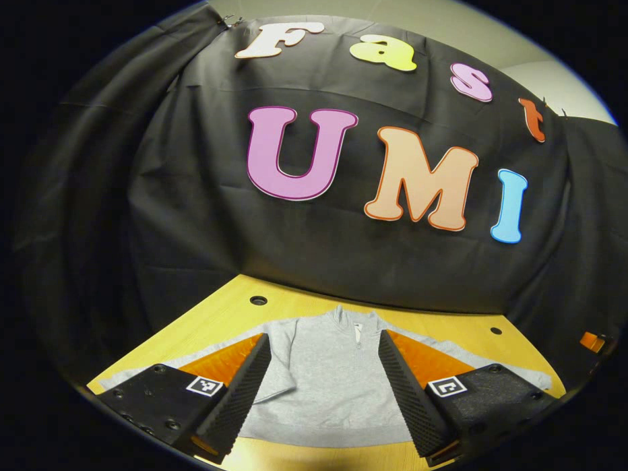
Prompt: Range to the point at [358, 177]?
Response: 567 millimeters, roughly.

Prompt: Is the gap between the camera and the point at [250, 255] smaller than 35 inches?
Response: Yes

